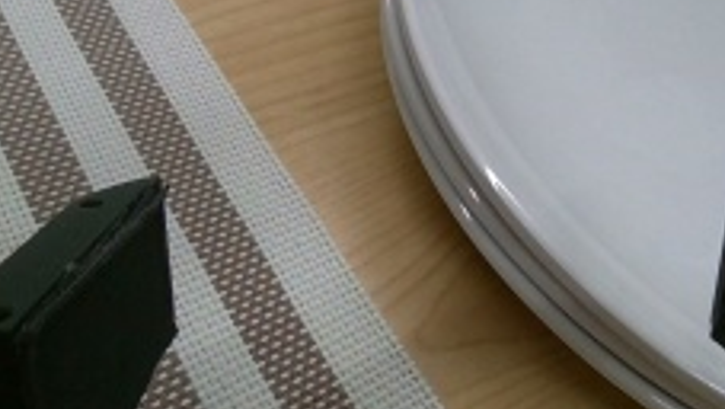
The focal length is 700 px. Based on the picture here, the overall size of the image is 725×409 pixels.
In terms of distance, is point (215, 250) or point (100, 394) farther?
point (215, 250)

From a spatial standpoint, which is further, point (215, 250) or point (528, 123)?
point (528, 123)

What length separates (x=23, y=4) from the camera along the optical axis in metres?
0.15

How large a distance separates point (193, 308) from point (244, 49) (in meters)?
0.07

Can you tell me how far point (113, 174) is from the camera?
0.452 ft

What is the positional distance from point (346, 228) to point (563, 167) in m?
0.05

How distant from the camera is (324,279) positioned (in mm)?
136

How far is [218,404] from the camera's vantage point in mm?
118

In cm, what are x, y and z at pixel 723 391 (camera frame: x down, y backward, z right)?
(3.0, -11.0, 5.8)

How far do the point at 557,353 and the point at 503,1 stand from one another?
0.09m

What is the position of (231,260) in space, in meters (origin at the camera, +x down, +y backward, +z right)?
(0.011, -0.134, -0.025)

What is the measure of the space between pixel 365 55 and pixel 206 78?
42 millimetres

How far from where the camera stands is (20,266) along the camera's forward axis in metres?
0.07

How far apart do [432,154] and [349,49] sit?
53 millimetres

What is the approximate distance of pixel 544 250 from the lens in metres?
0.12

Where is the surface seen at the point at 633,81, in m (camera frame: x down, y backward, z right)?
(-0.033, -0.181, 0.072)

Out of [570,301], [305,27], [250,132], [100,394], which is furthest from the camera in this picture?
[305,27]

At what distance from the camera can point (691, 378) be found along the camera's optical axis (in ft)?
0.36

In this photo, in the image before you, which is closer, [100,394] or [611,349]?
[100,394]

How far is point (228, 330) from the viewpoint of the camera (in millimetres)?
126

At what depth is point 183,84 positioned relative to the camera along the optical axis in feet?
0.51

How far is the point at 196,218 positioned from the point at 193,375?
31 millimetres

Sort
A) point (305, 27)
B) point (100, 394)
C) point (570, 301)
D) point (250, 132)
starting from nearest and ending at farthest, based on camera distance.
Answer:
point (100, 394) → point (570, 301) → point (250, 132) → point (305, 27)
